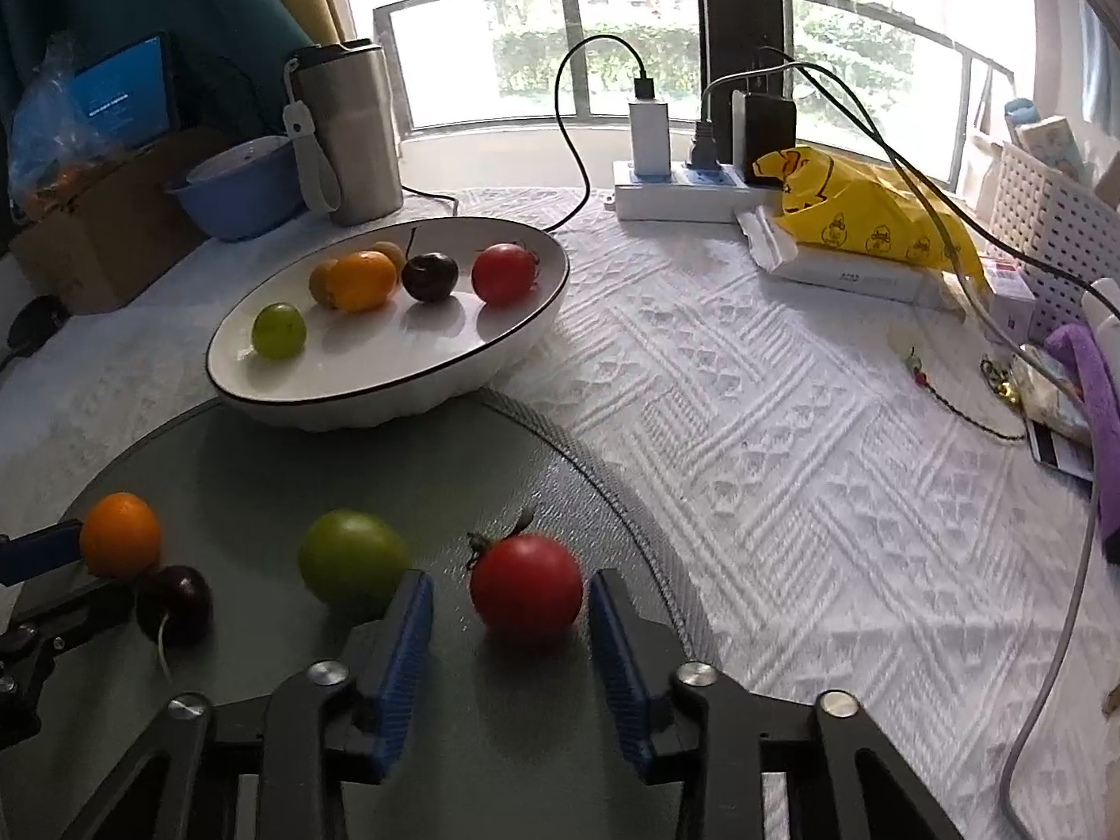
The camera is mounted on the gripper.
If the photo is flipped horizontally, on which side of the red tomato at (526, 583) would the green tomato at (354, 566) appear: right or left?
right
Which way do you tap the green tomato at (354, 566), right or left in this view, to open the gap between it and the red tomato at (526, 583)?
left
